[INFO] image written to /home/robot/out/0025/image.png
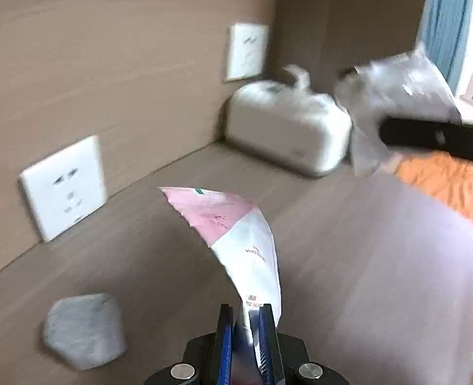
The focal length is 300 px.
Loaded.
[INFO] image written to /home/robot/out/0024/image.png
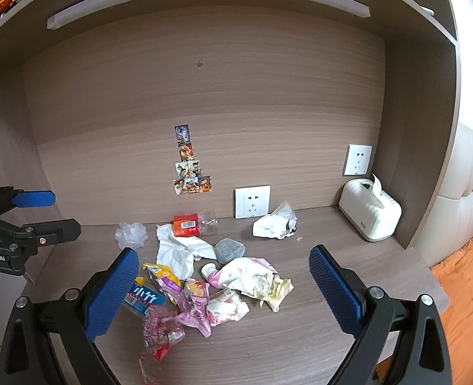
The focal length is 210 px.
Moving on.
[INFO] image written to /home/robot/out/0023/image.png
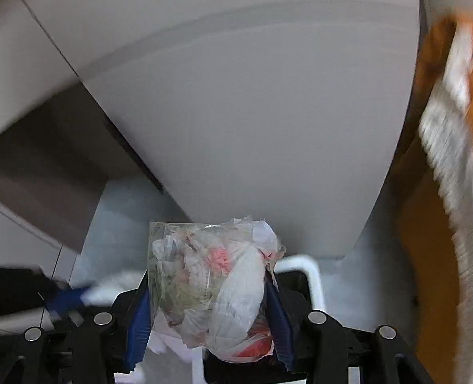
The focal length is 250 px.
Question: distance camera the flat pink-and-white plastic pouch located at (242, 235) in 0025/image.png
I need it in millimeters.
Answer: About 127 mm

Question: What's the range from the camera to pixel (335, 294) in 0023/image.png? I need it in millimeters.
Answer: About 584 mm

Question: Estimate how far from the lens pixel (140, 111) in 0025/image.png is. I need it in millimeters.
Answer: About 319 mm

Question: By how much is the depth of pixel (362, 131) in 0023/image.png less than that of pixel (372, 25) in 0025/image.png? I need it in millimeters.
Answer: 111 mm

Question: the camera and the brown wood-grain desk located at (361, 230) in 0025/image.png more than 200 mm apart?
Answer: Yes

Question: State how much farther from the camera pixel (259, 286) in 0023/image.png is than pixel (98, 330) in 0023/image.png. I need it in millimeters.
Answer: About 28 mm

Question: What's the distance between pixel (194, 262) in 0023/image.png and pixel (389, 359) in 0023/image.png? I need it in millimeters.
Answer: About 80 mm

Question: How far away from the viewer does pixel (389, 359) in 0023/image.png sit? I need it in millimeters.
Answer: About 51 mm

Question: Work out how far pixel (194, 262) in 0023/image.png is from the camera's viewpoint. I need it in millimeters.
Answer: About 93 mm

